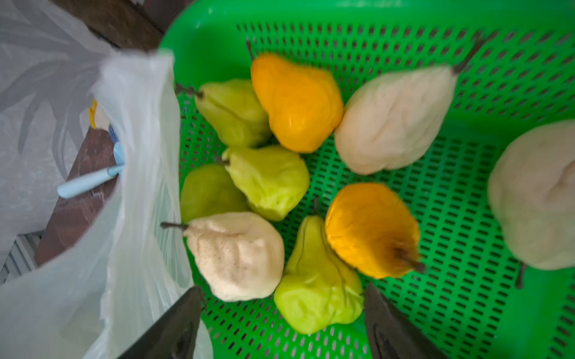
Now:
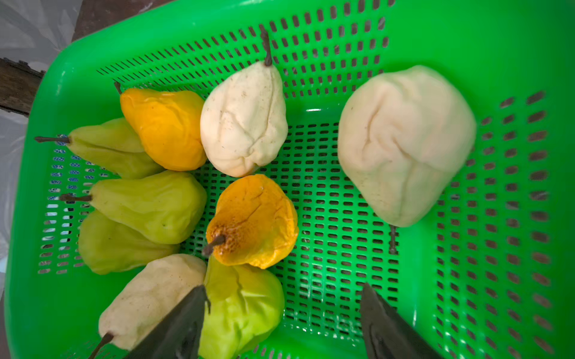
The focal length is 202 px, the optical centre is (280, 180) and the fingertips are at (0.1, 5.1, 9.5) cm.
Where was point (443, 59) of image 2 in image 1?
out of view
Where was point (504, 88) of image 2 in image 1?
out of view
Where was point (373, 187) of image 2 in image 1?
[538, 227]
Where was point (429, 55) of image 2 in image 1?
out of view
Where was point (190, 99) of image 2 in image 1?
[333, 82]
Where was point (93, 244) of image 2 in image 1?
[198, 203]
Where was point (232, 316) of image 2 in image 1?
[333, 304]
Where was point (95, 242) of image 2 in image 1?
[200, 202]
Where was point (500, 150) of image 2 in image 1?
out of view
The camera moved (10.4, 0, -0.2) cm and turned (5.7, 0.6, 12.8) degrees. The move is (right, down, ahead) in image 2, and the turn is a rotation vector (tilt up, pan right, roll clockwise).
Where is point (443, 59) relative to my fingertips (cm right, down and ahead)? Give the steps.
Match in image 1: out of view, so can't triangulate
Depth by eye ≈ 10.7 cm
Right of the camera ≈ 8.6 cm
Down from the camera ≈ -6.0 cm
From the fingertips = (right, down, depth) - fingertips = (8.6, -6.0, 10.7) - (0.1, 5.1, 9.5) = (8.5, -11.1, 1.2) cm
Is that point where the fingertips would close? no
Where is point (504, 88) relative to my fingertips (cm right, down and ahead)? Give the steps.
Match in image 1: out of view, so can't triangulate
Depth by eye ≈ 9.0 cm
Right of the camera ≈ 10.0 cm
Down from the camera ≈ -3.8 cm
From the fingertips = (right, down, depth) - fingertips = (10.0, -3.8, 9.0) - (0.1, 5.1, 9.5) = (9.9, -8.9, -0.5) cm
Is that point where the fingertips would close? no
